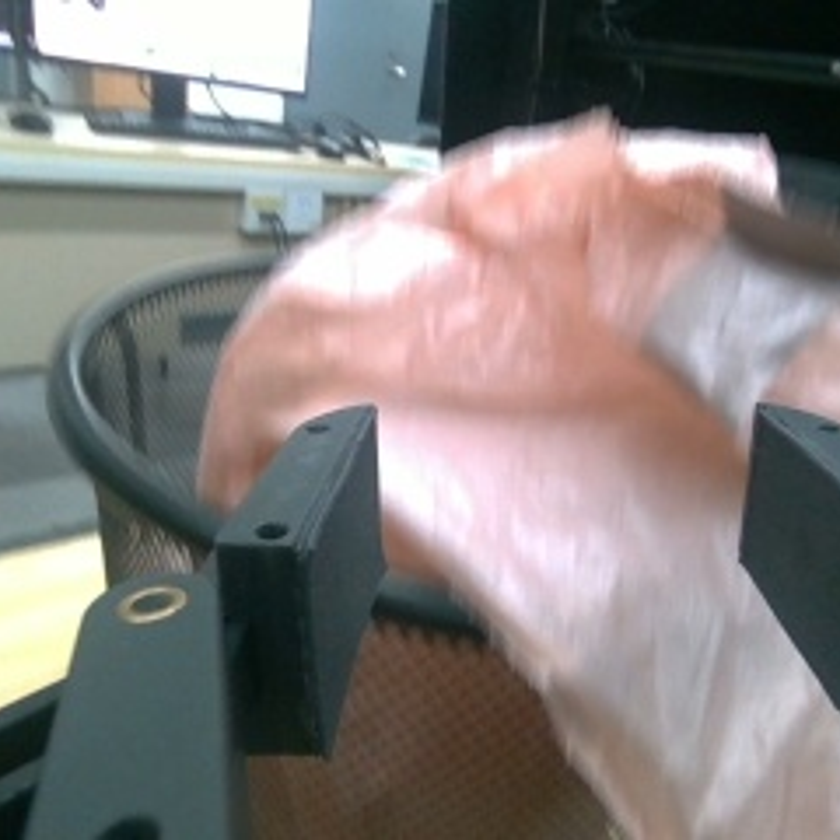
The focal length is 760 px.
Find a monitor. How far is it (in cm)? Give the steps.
Pixel: (225, 43)
Opposite edges: (50, 57), (306, 57)
Size in pixels = 306 - 50 = 256 px
Actual size ≈ 54.9 cm
Depth = focal length · actual size / size in pixels = 760 · 54.9 / 256 = 163.0 cm
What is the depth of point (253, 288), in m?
0.267
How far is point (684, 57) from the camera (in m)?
1.343
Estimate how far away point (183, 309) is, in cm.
24.4
